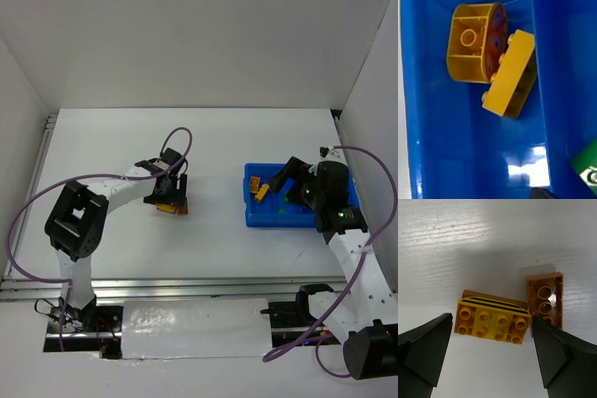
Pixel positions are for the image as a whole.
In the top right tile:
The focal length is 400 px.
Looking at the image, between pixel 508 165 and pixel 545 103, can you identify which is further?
pixel 508 165

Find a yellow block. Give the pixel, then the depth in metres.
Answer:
[509,75], 0.307 metres

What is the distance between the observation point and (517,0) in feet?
1.131

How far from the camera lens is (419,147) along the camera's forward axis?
0.273 m

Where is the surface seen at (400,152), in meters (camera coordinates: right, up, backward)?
(-0.093, -0.051, -0.375)

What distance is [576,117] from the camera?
1.036ft

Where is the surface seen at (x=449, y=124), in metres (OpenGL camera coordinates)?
(-0.038, -0.020, -0.314)

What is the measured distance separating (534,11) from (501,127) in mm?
102

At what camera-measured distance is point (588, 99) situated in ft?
1.036

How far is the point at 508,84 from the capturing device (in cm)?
30.7

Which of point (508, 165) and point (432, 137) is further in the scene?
point (508, 165)

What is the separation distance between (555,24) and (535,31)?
50mm

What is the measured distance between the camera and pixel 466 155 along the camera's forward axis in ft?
1.091

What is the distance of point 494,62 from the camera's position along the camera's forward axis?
0.322m

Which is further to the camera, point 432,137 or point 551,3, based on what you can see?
point 551,3

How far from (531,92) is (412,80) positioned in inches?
3.98

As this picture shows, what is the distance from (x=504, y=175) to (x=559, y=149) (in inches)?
2.65

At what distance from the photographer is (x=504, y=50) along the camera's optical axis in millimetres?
335
